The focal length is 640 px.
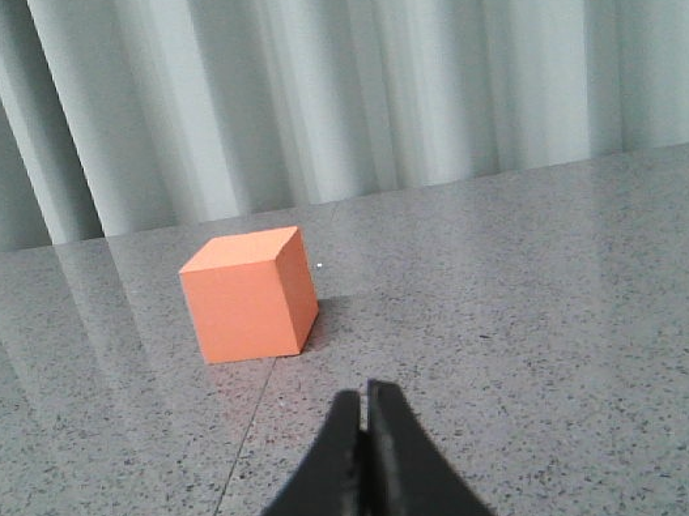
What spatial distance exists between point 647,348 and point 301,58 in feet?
1.53

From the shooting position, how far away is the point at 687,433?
0.846 ft

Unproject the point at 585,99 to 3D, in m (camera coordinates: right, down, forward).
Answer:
(0.244, -0.160, 0.652)

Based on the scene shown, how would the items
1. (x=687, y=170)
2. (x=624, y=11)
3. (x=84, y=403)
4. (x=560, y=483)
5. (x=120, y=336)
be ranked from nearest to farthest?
(x=560, y=483) < (x=84, y=403) < (x=120, y=336) < (x=687, y=170) < (x=624, y=11)

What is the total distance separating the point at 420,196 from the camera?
0.67 metres

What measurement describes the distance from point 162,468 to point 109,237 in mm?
496

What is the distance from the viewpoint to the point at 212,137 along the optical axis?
690mm

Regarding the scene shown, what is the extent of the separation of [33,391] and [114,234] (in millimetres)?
367

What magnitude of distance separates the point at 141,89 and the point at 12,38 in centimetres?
14.0

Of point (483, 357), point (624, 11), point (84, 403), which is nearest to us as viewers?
point (483, 357)

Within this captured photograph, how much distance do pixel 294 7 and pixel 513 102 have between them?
0.808ft

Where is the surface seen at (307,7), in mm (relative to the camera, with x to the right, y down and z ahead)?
(-36, -248, 641)

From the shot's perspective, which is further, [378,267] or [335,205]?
[335,205]

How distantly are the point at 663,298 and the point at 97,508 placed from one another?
0.31 metres

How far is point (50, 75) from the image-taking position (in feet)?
2.38

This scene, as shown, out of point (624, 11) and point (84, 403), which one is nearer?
point (84, 403)

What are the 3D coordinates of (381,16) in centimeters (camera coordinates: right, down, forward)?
(3.7, -24.6, 65.7)

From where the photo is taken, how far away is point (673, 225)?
462 millimetres

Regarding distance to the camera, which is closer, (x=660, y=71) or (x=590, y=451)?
(x=590, y=451)

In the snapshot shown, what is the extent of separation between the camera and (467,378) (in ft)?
1.07

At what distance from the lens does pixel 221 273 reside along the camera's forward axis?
377 millimetres

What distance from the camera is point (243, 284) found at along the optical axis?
377 mm

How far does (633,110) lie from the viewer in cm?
67.8
